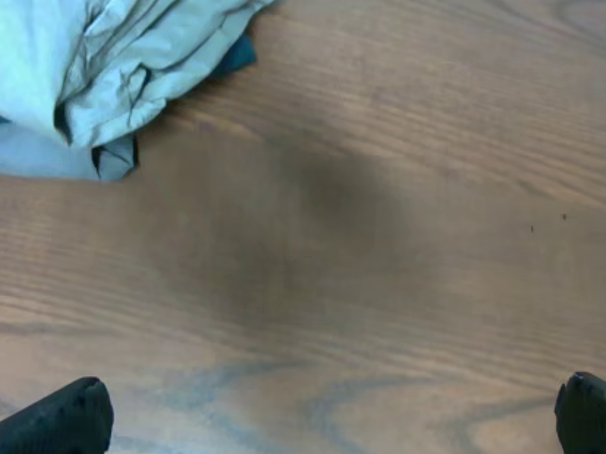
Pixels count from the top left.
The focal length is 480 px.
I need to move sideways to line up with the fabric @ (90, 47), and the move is 6.3 inches left.
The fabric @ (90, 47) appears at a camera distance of 12.1 inches.
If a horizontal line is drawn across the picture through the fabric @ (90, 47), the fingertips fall below it.
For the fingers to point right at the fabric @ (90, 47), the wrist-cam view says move up.
